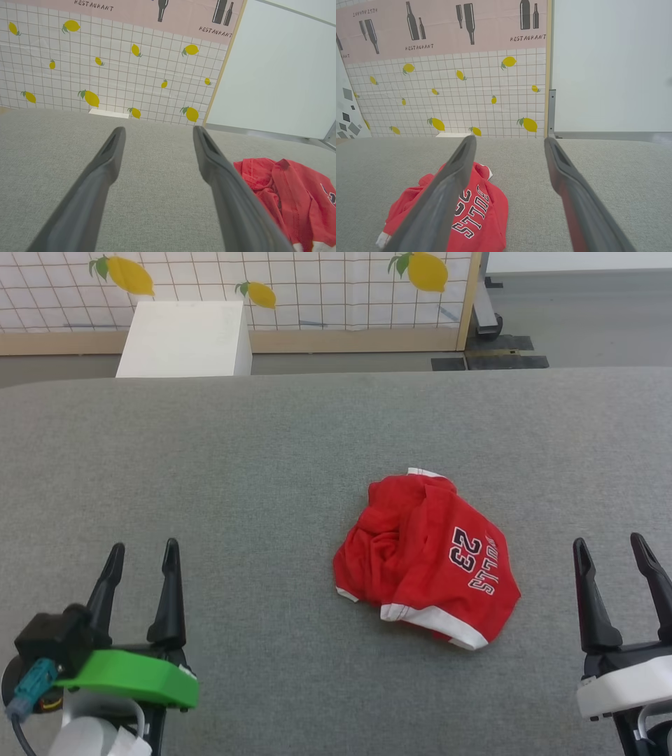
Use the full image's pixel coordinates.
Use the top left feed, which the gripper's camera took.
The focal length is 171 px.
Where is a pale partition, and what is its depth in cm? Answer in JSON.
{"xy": [289, 70], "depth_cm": 107.5}
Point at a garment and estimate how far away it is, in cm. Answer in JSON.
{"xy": [296, 199], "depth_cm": 22.0}
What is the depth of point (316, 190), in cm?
23.1
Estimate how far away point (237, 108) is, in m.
1.178
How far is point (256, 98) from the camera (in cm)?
115.3
